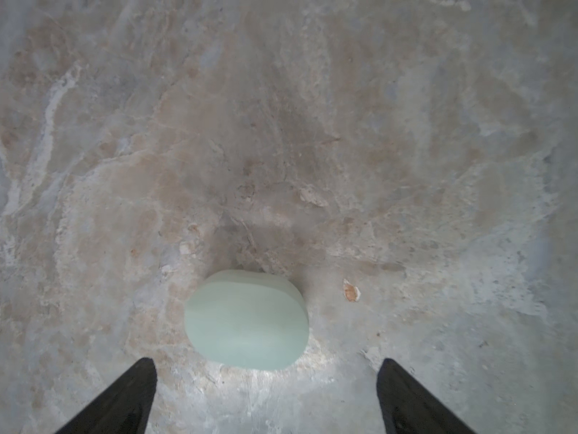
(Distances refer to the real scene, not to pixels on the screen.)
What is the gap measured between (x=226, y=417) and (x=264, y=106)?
0.565 ft

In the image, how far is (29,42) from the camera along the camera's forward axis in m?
0.122

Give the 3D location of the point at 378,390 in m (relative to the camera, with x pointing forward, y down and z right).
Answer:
(0.095, 0.063, 0.034)

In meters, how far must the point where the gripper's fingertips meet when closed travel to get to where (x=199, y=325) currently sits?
0.039

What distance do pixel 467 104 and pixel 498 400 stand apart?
0.146m

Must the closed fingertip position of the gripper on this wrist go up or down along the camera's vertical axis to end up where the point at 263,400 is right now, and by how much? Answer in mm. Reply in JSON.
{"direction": "down", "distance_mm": 49}

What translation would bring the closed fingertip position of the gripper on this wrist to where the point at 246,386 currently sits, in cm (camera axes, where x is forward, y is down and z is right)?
(4.9, 4.0, -1.7)

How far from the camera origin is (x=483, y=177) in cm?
12.8

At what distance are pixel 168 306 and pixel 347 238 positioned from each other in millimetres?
109

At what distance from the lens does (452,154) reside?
0.127 meters

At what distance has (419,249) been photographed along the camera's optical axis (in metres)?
0.132

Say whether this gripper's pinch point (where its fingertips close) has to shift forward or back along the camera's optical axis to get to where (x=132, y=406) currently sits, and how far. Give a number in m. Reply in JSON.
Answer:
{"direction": "back", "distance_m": 0.023}

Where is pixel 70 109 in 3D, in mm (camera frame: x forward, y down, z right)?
(124, -55, -120)

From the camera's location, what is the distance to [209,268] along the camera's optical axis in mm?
133

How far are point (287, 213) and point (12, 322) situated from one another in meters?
0.192

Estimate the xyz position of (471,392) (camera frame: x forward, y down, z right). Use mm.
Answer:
(140, 90, 99)

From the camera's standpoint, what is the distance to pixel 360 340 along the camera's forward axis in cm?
13.7

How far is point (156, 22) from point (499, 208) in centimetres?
19.0

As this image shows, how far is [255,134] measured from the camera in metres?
0.126

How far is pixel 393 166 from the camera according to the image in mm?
127

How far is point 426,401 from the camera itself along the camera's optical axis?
72mm

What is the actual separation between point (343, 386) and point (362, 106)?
14.2 centimetres
